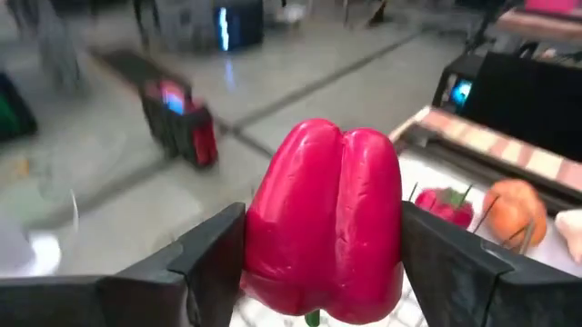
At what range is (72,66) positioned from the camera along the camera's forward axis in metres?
2.22

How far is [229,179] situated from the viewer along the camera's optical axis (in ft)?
5.58

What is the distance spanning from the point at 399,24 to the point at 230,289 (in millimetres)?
4887

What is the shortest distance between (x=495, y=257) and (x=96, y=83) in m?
3.27

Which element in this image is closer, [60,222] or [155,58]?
[60,222]

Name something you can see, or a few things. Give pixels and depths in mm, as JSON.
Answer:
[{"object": "red pepper", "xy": [324, 226], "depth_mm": 95}]

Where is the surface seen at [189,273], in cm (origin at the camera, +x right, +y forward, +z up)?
(-2.2, 6.1, -2.2)

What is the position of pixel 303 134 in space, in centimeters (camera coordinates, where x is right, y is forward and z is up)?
(0.3, 10.3, 1.1)

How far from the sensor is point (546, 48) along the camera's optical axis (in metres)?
1.43

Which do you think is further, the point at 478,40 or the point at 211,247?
the point at 478,40

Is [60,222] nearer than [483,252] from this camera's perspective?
No

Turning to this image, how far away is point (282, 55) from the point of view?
10.530 feet

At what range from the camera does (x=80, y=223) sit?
1448mm

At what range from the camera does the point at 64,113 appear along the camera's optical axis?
223.3 centimetres

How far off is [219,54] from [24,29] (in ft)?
5.31

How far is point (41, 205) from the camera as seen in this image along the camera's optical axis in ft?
5.03

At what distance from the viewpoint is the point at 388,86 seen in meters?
2.64

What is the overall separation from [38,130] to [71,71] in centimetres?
52.1
